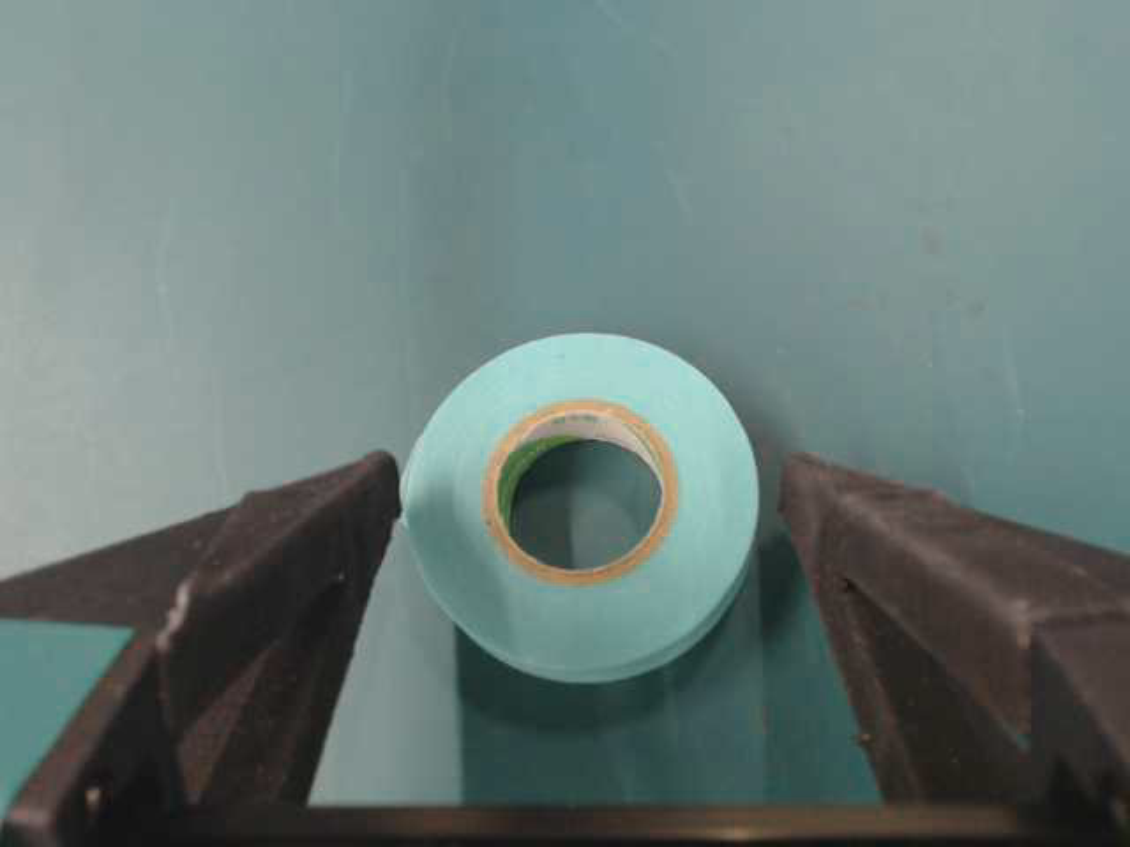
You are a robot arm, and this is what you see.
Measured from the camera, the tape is 166 mm away.
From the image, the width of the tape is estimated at 53 mm.
